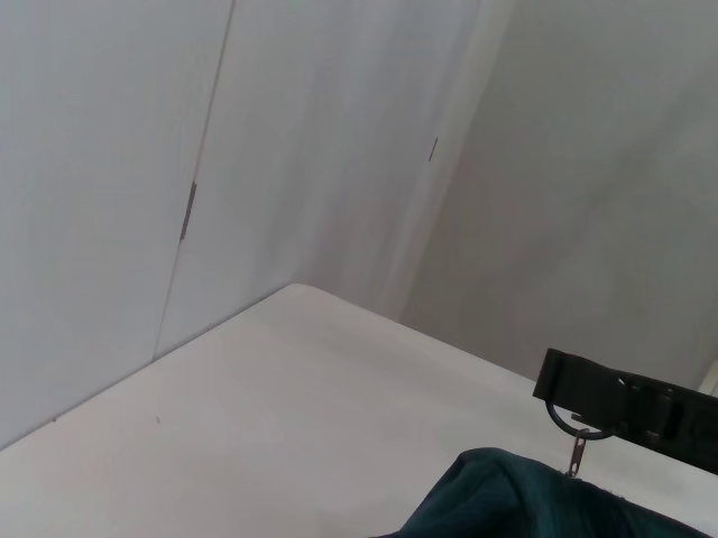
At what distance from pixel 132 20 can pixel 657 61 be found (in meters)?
1.330

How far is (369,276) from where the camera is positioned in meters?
1.152

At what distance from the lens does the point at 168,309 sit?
1.711 feet

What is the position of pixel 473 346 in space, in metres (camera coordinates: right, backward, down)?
(0.307, -1.711, 0.187)

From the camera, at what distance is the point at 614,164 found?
1495 millimetres

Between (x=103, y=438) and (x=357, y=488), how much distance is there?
17.1 cm

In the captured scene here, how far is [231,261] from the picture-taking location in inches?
23.20

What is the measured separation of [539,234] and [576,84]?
0.338 metres

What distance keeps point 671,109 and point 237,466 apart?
51.74 inches

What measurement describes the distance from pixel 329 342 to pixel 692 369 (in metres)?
1.229

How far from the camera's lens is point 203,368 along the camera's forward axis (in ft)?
1.813

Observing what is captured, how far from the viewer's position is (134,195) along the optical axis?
414 millimetres

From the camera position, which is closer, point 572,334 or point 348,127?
point 348,127

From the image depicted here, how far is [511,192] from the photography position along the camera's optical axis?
5.161 ft

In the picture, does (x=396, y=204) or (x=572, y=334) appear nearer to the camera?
(x=396, y=204)

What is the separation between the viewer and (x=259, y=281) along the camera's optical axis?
2.215 ft

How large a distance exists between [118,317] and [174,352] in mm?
107

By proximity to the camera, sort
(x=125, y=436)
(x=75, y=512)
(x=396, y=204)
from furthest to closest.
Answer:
(x=396, y=204) > (x=125, y=436) > (x=75, y=512)

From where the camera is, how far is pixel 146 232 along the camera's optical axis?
0.445m

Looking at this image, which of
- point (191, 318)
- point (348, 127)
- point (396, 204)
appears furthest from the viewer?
point (396, 204)

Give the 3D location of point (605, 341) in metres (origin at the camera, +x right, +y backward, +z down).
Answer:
(0.596, -1.616, 0.163)

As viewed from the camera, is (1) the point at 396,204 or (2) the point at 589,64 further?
(2) the point at 589,64

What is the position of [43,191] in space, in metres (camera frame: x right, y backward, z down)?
(-0.153, -0.342, -0.040)
